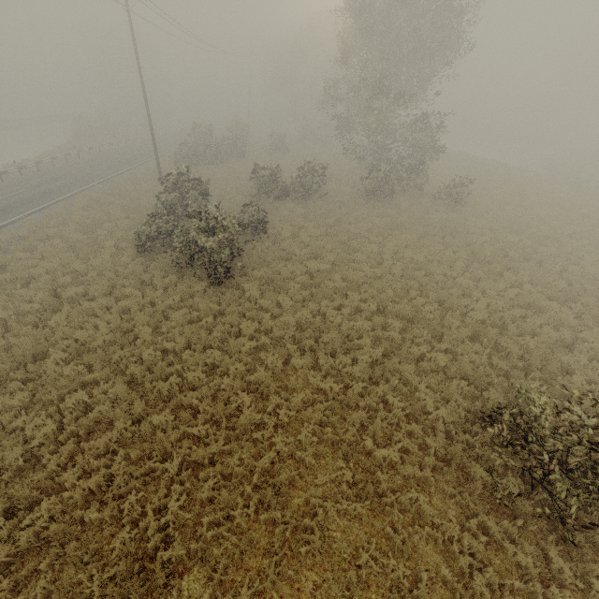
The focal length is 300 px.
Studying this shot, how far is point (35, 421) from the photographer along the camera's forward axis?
7.96 m

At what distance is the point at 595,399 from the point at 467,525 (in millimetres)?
3745

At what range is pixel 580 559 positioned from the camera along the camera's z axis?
6023 mm

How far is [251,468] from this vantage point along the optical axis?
722 cm

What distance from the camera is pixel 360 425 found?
8.28 metres

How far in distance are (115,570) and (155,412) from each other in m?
3.52

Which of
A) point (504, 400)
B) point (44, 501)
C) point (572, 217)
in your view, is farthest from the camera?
point (572, 217)

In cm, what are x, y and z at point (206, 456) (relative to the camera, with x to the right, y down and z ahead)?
(-225, 379, 724)

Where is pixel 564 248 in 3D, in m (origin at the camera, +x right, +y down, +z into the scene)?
(14.81, -2.85, 16.72)

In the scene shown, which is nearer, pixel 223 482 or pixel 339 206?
pixel 223 482

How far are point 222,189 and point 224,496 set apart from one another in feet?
77.2

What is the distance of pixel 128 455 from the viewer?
7.46 metres

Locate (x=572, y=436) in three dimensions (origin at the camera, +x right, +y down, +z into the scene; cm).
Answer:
(517, 260, 568)

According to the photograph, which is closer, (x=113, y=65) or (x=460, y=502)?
(x=460, y=502)

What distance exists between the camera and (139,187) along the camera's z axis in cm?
2512

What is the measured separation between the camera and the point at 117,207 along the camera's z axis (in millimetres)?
20406

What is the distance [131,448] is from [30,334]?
651 centimetres

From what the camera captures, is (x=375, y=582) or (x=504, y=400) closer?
(x=375, y=582)

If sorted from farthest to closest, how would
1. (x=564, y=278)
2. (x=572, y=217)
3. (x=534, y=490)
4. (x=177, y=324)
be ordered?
(x=572, y=217), (x=564, y=278), (x=177, y=324), (x=534, y=490)

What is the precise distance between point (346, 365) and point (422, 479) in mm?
3716

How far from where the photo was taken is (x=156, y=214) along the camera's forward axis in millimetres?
14766
